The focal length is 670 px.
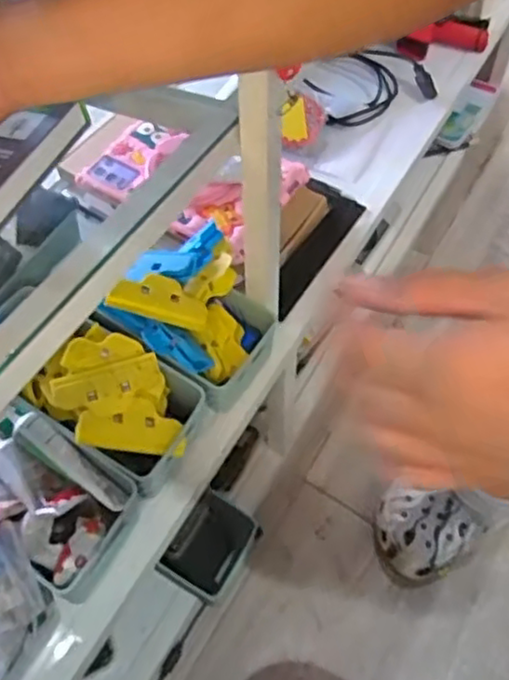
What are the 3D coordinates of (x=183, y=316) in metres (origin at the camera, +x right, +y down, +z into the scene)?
(-0.070, -0.026, 0.657)

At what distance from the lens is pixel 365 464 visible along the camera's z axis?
1.008 metres

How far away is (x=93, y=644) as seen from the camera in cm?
62.8

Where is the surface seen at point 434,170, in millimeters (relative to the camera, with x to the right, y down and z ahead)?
(337, -323, 1253)

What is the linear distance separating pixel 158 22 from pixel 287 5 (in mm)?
66

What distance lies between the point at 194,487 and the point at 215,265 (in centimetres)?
21.7

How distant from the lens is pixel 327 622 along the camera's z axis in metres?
0.928

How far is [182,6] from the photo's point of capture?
1.013 feet

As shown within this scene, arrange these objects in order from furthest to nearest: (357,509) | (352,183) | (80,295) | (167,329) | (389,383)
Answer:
(357,509) > (352,183) > (167,329) > (80,295) > (389,383)

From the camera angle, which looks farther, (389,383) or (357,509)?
(357,509)

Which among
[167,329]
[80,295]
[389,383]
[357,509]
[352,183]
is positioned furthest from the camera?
[357,509]

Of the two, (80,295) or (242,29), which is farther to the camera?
(80,295)

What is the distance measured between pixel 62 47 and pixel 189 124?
19.9 cm

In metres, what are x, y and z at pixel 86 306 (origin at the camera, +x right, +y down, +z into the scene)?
(-0.110, -0.023, 0.432)

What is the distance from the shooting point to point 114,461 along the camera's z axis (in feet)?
2.052

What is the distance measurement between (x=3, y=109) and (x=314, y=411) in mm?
748

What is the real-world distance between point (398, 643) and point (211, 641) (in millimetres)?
225

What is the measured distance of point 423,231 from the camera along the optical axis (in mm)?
1210

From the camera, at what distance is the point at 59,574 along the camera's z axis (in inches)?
23.61

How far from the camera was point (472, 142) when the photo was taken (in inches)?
50.37

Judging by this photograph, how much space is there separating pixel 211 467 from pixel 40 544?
0.583 feet

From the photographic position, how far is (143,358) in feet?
2.096

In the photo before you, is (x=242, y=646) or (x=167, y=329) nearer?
(x=167, y=329)
